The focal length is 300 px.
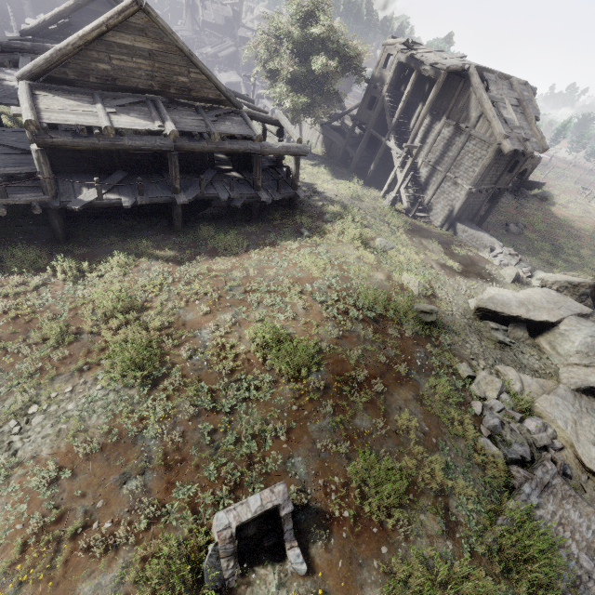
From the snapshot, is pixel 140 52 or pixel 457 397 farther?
pixel 140 52

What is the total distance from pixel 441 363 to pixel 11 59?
22077 mm

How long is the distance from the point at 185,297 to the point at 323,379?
19.3 feet

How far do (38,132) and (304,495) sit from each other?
13876 mm

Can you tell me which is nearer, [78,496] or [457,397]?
[78,496]

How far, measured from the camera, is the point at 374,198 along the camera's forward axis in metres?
23.7

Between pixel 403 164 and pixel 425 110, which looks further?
pixel 403 164

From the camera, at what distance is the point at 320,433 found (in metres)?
7.44

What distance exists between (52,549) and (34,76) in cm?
1468

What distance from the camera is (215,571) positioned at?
500cm

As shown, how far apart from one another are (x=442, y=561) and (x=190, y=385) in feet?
22.6

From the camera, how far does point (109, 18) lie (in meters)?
10.8

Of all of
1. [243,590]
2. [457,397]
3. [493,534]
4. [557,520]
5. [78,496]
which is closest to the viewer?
[243,590]

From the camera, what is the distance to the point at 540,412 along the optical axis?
9883 mm

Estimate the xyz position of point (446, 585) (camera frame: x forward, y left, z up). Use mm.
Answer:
(5613, -2815, -5429)

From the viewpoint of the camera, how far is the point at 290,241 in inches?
595

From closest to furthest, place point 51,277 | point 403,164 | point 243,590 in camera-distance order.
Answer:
point 243,590
point 51,277
point 403,164

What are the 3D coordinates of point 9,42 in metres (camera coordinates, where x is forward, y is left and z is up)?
(12.97, 12.54, 11.12)

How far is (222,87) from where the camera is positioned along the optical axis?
14.1m

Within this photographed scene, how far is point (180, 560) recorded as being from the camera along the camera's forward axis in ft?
16.9

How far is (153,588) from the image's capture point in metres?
4.95

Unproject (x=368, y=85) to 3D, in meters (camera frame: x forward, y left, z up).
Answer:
(24.81, -5.93, 17.64)

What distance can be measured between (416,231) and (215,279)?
15424mm
